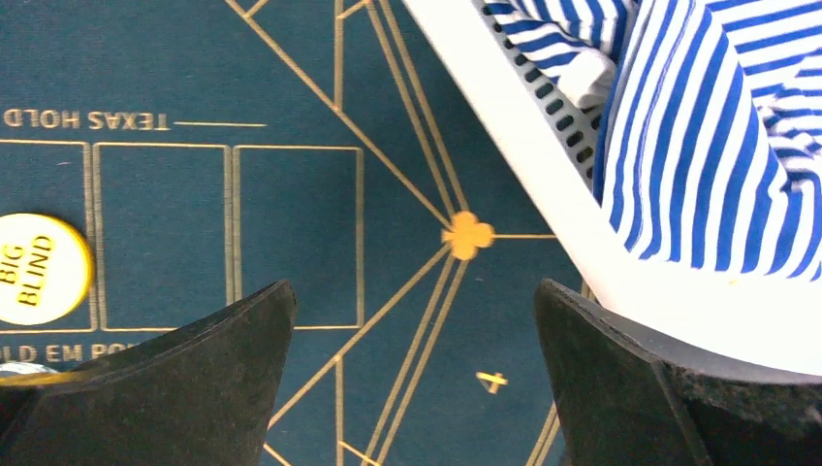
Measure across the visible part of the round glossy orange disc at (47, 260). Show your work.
Actual span ~ 4.9 cm
Edges: (47, 216), (47, 322)
Span in pixels = 322 - 216 = 106 px
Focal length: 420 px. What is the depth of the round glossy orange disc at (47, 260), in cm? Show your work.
Depth = focal length * actual span / span in pixels = 420 * 4.9 / 106 = 19.4 cm
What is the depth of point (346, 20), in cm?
20.0
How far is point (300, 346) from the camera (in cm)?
20.7
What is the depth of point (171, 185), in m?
0.196
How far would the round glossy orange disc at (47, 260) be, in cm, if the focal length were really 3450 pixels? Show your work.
Depth = focal length * actual span / span in pixels = 3450 * 4.9 / 106 = 159.5 cm
